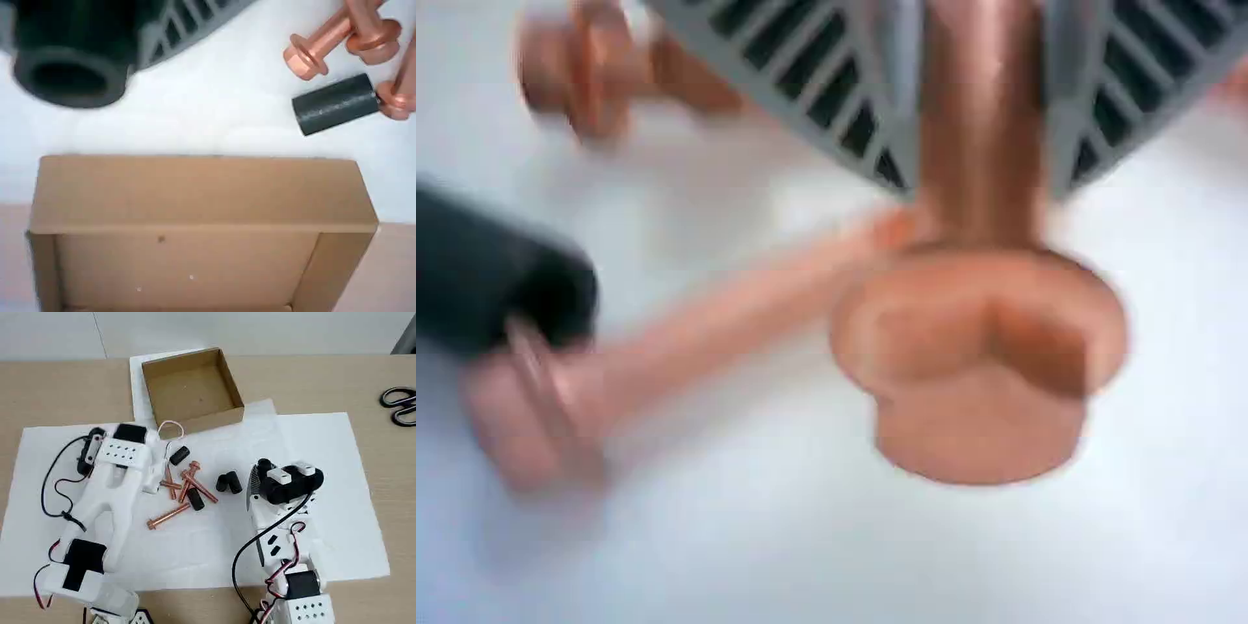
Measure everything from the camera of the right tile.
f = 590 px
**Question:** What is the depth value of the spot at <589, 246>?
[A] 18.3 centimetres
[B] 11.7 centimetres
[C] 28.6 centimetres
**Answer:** A

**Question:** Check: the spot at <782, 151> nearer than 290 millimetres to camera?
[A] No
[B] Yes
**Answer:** B

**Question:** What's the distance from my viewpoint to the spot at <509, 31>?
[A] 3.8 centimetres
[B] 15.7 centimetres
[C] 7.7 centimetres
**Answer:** B

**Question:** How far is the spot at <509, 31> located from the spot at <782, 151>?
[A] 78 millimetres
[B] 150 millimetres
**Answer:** A

